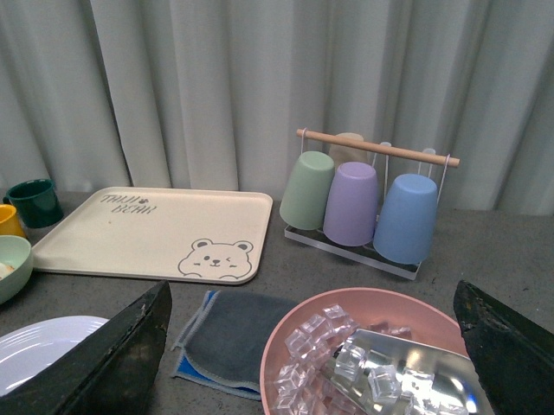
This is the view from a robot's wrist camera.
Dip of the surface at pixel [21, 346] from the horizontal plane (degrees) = 26°
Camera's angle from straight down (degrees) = 60°
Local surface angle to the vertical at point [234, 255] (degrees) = 89°
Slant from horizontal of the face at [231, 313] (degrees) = 6°
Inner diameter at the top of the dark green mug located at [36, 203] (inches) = 2.6 inches
